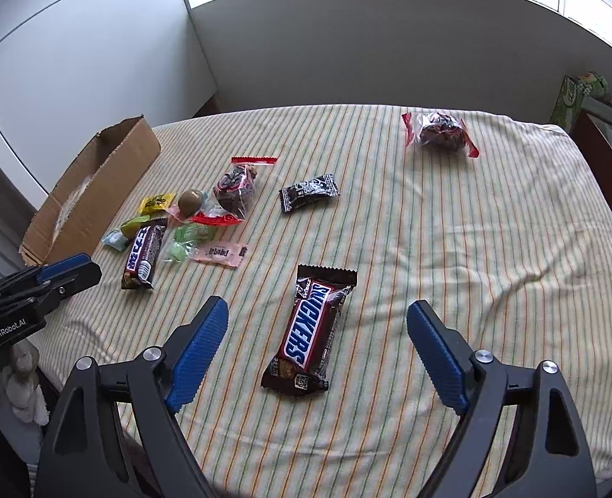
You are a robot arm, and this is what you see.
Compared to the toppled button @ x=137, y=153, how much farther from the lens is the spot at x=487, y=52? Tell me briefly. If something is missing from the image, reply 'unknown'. unknown
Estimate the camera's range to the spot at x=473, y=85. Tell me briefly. The z-distance from the camera to the spot at x=473, y=85 is 500mm.
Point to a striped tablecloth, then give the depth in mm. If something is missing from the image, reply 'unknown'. x=463, y=260, 165mm
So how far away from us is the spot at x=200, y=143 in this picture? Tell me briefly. The camera sees the spot at x=200, y=143 at a depth of 311mm.
